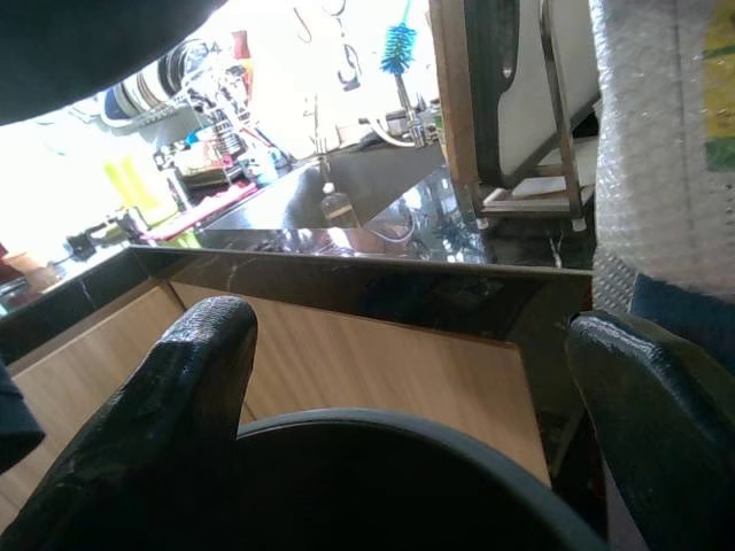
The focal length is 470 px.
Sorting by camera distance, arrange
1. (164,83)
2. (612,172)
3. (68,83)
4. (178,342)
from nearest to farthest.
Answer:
(178,342), (68,83), (612,172), (164,83)

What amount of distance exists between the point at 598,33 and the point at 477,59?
6.37 inches

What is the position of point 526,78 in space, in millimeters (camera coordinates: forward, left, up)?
(377, -125, 159)

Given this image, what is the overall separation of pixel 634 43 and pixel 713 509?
6.90 inches

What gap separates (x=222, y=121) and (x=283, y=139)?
0.180 meters

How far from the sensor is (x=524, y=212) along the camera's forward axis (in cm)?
48.8

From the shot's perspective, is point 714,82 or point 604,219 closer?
point 714,82

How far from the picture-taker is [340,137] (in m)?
1.270

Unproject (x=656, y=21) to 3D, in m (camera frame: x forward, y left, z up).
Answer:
(0.167, -0.102, 0.091)

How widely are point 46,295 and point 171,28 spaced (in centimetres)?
117.2

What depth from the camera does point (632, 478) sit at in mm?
79

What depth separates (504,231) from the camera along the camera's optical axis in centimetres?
50.0

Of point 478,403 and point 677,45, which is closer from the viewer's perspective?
point 677,45

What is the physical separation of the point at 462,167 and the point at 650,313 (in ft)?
0.669

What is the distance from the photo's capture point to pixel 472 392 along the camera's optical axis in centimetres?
56.9

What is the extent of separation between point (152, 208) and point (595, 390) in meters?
1.472

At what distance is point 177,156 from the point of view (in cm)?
152.1

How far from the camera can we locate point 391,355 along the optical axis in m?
0.661

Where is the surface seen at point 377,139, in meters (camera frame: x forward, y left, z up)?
(1.165, -0.012, 0.338)

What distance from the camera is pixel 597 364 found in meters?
0.088

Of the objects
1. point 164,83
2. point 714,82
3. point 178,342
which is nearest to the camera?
point 178,342

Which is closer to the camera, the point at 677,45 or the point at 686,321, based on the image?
the point at 677,45

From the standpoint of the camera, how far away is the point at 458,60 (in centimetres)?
35.1
